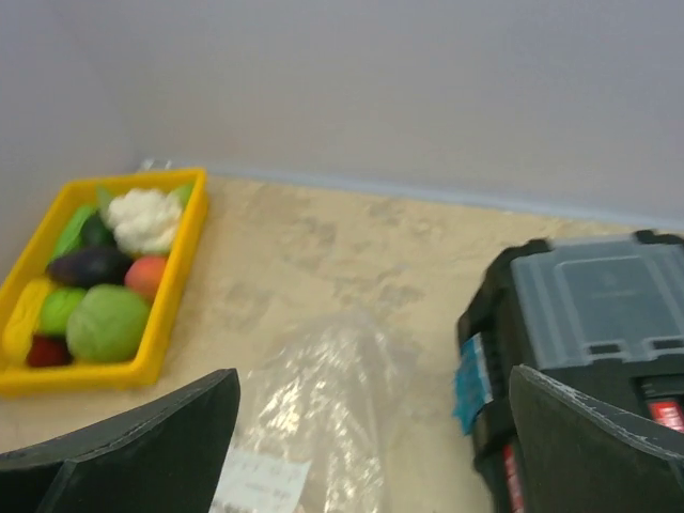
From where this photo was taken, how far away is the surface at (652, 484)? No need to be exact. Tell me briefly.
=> The camera is 64 mm from the surface at (652, 484).
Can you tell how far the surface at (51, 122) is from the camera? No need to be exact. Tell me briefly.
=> The depth is 775 mm.
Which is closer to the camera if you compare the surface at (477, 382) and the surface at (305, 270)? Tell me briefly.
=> The surface at (477, 382), I think.
